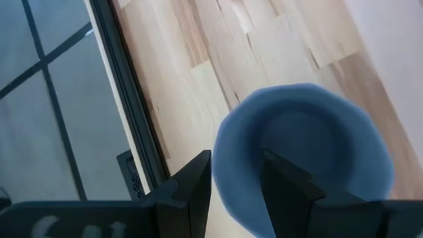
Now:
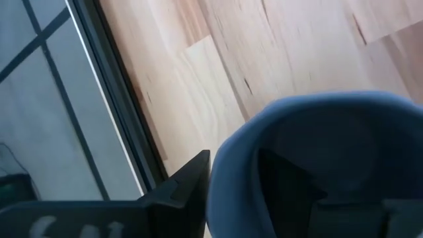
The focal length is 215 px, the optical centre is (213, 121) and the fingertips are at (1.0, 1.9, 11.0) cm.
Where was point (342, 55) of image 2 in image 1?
[303, 76]
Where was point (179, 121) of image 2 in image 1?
[182, 126]
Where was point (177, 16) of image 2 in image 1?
[184, 46]
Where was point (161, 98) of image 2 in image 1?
[168, 108]
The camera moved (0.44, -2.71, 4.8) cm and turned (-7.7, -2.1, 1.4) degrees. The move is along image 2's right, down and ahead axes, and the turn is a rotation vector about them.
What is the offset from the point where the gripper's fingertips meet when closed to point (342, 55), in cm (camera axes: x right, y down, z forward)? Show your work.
In image 1: (303, 76)
Lens distortion: small
With the camera's turn undone = (303, 76) rotated by (7.7, 2.1, -1.4) degrees = (315, 41)
Shift in x = 315 − 342 = -27 px
Pixels from centre = 315 − 213 = 102 px
Depth = (focal length × move right − pixels from centre × move ahead) / shift = (215 × 0.44 − 102 × 4.8) / (-27) = (94.6 − 489.6) / (-27) = -395 / (-27) = 14.6 cm
Right of the camera = (x − centre x) × depth / focal length = (342 − 213) × 14.6 / 215 = 8.8 cm
Down from the camera = (y − centre y) × depth / focal length = (55 − 121) × 14.6 / 215 = -4.5 cm
Offset = (right, down, depth) − fingertips = (8.8, -4.5, 14.6) − (1.0, 1.9, 11.0) = (7.8, -6.4, 3.6) cm
Would the fingertips close on that exact spot? no
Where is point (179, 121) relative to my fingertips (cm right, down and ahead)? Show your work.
In image 1: (182, 126)
Lens distortion: small
With the camera's turn undone = (182, 126) rotated by (7.7, 2.1, -1.4) degrees = (190, 98)
Shift in y = 98 − 121 = -23 px
Pixels from centre = 98 − 121 = -23 px
Depth = (focal length × move down − pixels from centre × move ahead) / shift = (215 × (-2.71) − (-23) × 4.8) / (-23) = (-582.65 − (-110.4)) / (-23) = -472.25 / (-23) = 20.5 cm
Right of the camera = (x − centre x) × depth / focal length = (179 − 213) × 20.5 / 215 = -3.2 cm
Down from the camera = (y − centre y) × depth / focal length = (121 − 121) × 20.5 / 215 = 0.0 cm
Offset = (right, down, depth) − fingertips = (-3.2, 0.0, 20.5) − (1.0, 1.9, 11.0) = (-4.2, -1.9, 9.5) cm
Would the fingertips close on that exact spot? no
